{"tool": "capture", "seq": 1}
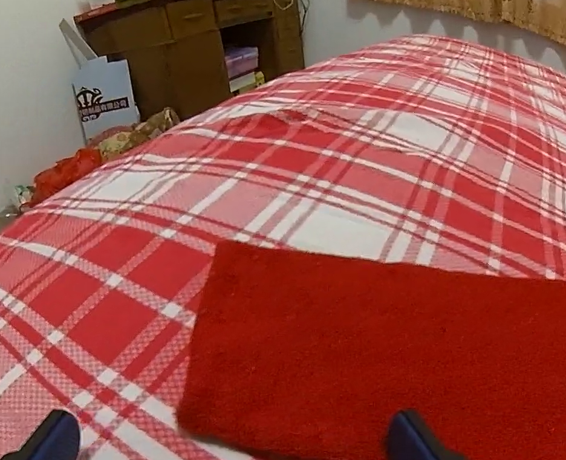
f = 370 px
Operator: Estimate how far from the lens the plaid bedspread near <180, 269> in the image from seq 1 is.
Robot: 170 mm from the camera.
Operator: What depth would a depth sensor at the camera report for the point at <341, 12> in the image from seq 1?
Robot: About 1853 mm from the camera.
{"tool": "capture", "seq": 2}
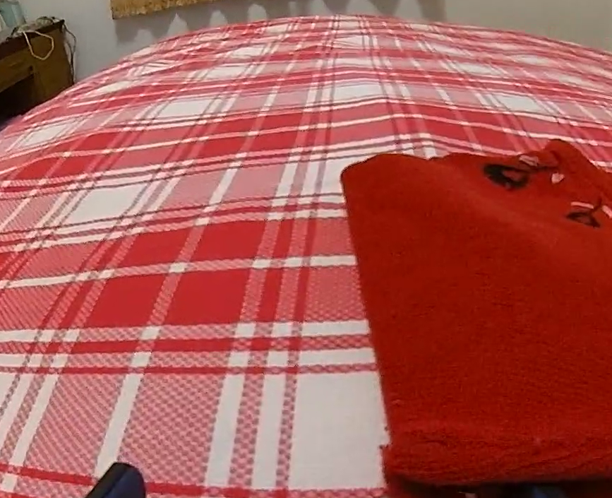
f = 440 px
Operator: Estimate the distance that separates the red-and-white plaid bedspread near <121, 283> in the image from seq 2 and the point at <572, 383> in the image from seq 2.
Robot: ~180 mm
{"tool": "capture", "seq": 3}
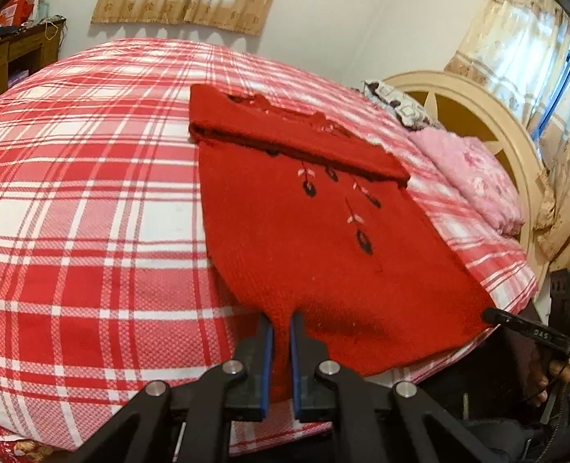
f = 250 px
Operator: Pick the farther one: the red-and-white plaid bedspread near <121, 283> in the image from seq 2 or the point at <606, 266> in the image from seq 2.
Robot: Looks like the red-and-white plaid bedspread near <121, 283> in the image from seq 2.
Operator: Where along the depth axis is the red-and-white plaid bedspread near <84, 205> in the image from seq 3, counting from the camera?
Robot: Around 151 mm.
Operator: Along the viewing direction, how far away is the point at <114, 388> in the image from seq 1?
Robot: Looks like 118 mm.
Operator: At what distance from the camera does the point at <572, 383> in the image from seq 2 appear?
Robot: Approximately 104 mm.
